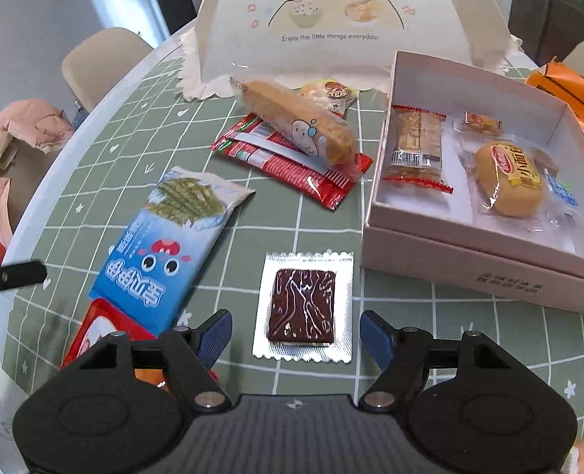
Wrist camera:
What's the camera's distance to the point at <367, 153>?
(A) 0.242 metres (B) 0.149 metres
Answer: A
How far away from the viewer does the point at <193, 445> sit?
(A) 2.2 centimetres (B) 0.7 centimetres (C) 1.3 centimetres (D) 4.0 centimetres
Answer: D
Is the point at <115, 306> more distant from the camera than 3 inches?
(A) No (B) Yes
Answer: B
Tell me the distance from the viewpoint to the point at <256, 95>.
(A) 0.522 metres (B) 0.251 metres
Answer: B
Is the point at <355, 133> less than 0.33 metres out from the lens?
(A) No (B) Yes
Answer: B
